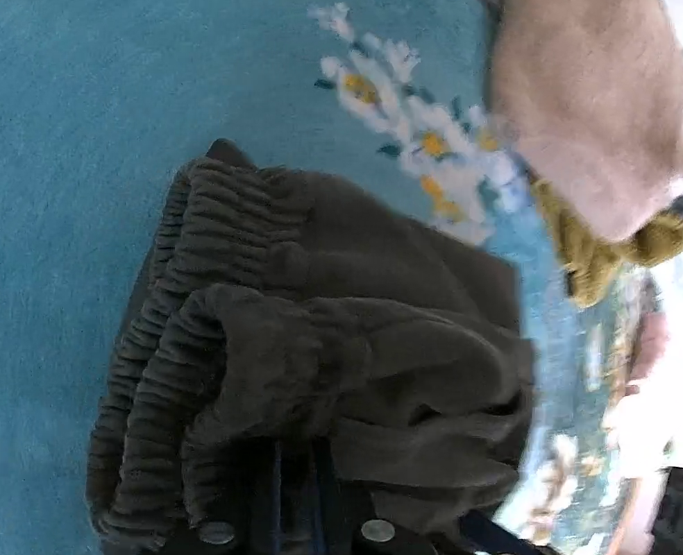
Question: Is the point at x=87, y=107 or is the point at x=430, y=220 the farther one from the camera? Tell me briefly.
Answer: the point at x=430, y=220

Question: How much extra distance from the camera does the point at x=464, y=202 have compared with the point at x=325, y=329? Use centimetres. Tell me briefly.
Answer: 16.6 cm farther.

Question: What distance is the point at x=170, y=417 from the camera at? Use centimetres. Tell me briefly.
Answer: Roughly 10.6 cm from the viewpoint.

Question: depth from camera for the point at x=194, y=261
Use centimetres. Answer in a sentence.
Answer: It's about 12.2 cm away.

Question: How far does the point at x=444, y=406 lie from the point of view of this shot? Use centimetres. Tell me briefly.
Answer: Maybe 14.0 cm.

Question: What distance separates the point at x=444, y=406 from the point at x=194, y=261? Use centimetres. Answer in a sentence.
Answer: They're about 9.5 cm apart.

